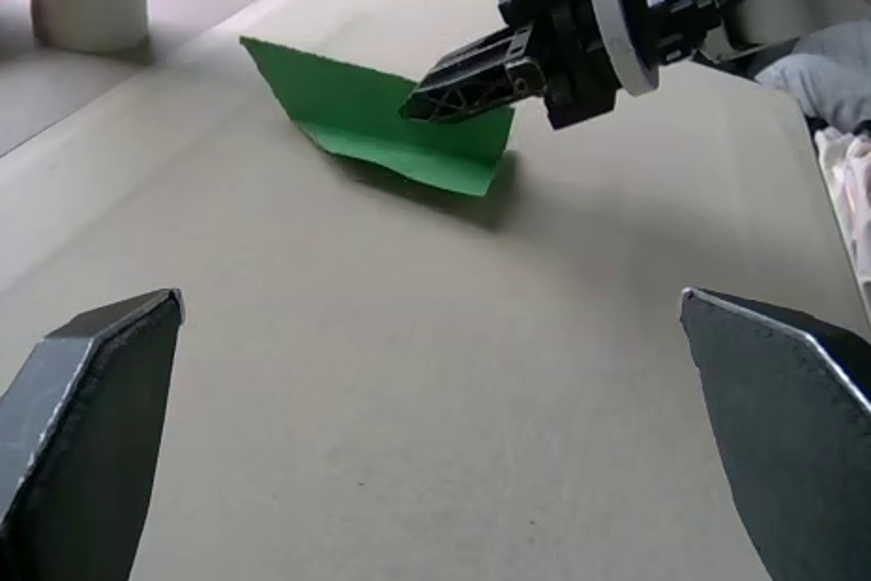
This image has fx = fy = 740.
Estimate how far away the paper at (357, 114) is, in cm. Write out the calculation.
Real size ≈ 12.1 cm
Edge pixels: (272, 89), (500, 156)
Size in pixels = √((500 - 272)² + (156 - 89)²) = 238 px
Distance from the camera = focal length × real size / size in pixels = 740 × 12.1 / 238 = 37.6 cm
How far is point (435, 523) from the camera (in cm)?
22.2
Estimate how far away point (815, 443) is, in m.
0.073
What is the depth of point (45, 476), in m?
0.062
